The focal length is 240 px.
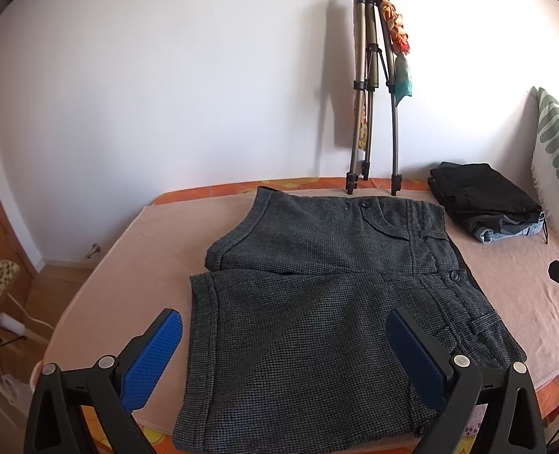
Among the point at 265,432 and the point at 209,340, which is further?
the point at 209,340

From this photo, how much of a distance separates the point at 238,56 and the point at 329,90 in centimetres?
20.7

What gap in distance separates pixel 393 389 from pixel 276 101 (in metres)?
0.526

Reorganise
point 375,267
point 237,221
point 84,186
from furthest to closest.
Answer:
point 84,186 → point 237,221 → point 375,267

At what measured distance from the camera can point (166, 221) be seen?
0.495m

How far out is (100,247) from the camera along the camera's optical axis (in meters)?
0.738

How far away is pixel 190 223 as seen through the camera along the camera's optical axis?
0.481 metres

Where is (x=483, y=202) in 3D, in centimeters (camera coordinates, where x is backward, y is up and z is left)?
(-31.4, 5.0, -36.3)

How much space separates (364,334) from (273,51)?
51.2 cm

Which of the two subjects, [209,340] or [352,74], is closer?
[209,340]

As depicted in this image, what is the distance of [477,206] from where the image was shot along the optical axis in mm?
325

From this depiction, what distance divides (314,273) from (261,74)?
1.342 feet

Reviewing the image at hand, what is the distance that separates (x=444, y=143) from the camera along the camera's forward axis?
1.596 ft

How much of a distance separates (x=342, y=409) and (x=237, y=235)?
282 millimetres

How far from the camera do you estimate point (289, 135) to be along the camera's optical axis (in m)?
0.515

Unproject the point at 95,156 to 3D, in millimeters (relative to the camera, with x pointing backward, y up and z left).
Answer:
(-531, 215, 539)

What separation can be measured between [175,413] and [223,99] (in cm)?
54.9

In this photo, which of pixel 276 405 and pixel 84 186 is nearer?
pixel 276 405

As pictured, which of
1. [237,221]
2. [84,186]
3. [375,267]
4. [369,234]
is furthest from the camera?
[84,186]

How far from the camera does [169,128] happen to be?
0.499 metres

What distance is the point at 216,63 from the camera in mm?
410

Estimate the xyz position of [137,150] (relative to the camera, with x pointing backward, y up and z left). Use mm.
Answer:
(-529, 206, 369)

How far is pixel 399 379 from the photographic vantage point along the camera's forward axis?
0.169 meters
